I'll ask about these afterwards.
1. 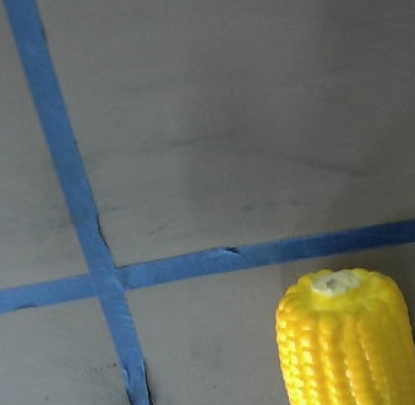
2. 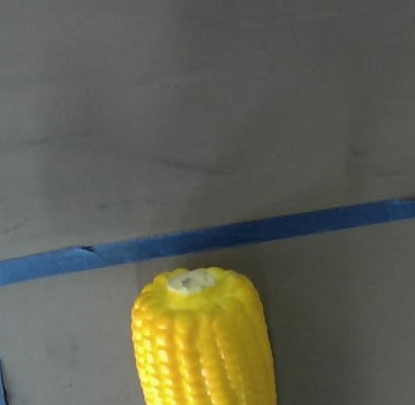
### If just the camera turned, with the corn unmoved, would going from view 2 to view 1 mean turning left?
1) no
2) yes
2)

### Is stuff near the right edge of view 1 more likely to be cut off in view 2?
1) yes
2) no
2)

